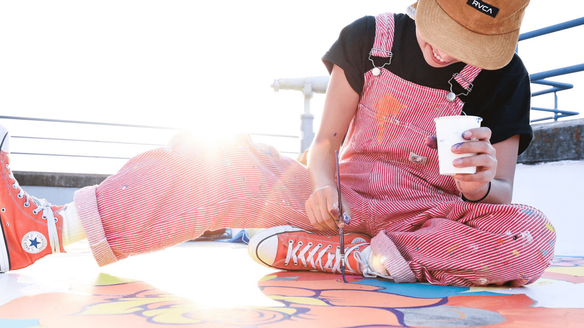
the red converse high top sneaker seen at <307, 250> vs point <441, 23> farther:
The red converse high top sneaker seen at <307, 250>.
the rolled up pant cuff seen at <93, 225> range from camera:
105.6 cm.
est. distance the rolled up pant cuff seen at <93, 225> to the short sleeve seen at <512, 113>:
79.1 cm.
camera range to the short sleeve seen at <512, 113>:
115.2 cm.
Euclidean the paintbrush seen at <340, 220>–the red converse high top sneaker seen at <307, 250>:
14.2 cm.
Distance (point <327, 138>, point <441, 23>):
34.4 cm.
